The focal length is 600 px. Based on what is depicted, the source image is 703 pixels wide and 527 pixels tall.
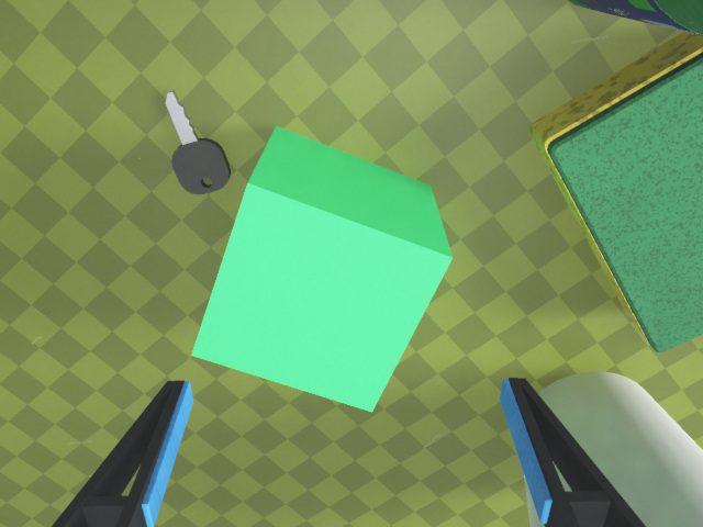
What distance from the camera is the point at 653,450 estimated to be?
0.209 meters

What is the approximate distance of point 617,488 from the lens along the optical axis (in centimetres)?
19.8

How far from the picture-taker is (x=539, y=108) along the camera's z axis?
211mm

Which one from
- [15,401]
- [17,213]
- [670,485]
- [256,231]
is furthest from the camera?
[15,401]

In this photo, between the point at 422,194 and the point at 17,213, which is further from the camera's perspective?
the point at 17,213

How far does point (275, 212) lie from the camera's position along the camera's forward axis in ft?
0.540

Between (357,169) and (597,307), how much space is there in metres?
0.118

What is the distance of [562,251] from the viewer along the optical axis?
9.29 inches

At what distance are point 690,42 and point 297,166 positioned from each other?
0.129m

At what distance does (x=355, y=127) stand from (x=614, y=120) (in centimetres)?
8.5

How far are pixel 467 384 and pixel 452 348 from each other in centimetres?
2.1

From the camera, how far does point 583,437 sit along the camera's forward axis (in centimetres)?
22.6

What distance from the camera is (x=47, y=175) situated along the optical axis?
8.84 inches

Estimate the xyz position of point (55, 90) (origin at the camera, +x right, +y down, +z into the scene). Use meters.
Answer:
(-0.104, -0.061, 0.210)

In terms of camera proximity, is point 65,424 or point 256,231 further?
point 65,424

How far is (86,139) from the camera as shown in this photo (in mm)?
218

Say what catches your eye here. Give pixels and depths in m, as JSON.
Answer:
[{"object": "sponge", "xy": [639, 183], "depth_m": 0.191}, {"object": "key", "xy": [196, 154], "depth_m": 0.216}, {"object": "cup", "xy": [631, 447], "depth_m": 0.212}, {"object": "block", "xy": [324, 272], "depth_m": 0.173}]

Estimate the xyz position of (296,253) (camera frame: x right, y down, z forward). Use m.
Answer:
(-0.016, -0.003, 0.170)
